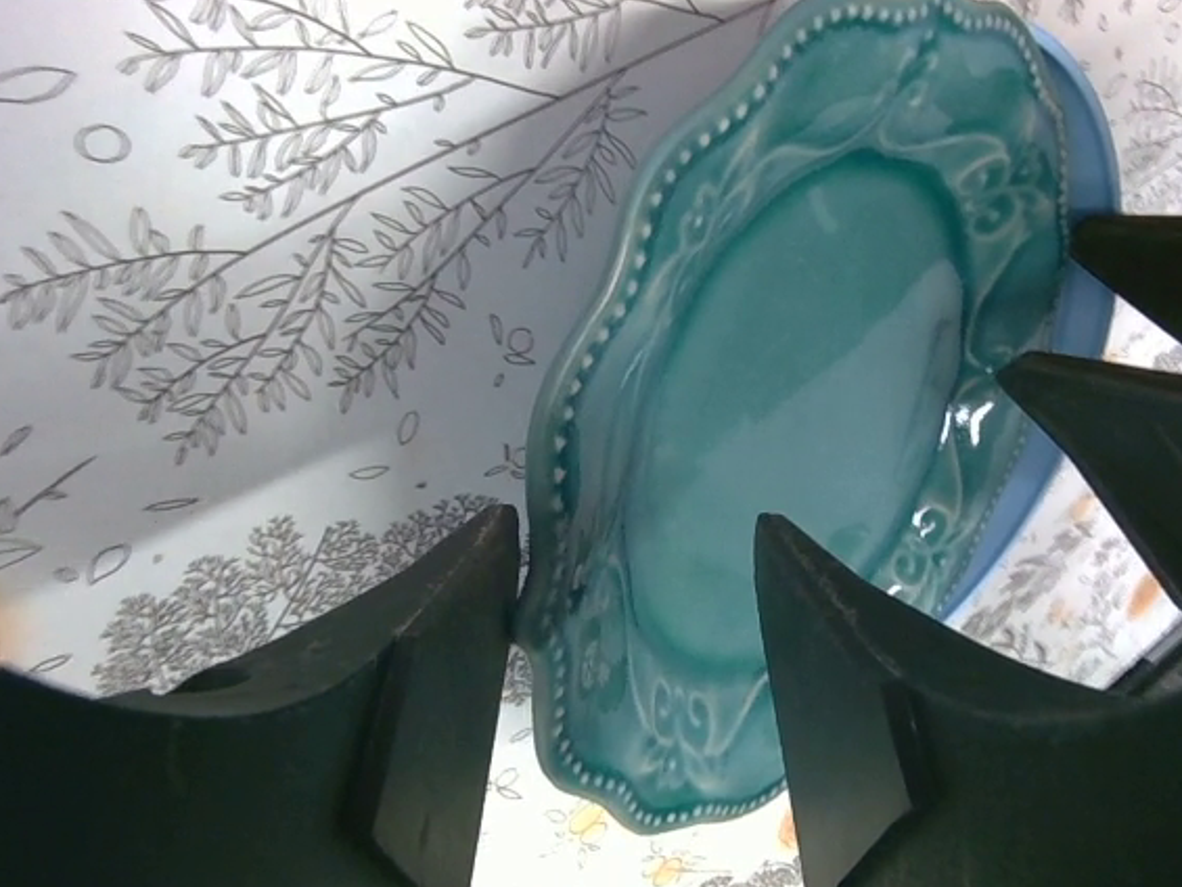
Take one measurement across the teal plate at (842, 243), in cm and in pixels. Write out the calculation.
Physical size ≈ 18.1 cm
Opposite edges: (609, 808), (972, 1)
Apparent size = √((972 - 609)² + (808 - 1)²) = 885 px
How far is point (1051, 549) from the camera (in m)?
0.37
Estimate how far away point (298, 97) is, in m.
0.14
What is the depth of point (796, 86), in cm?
14.2
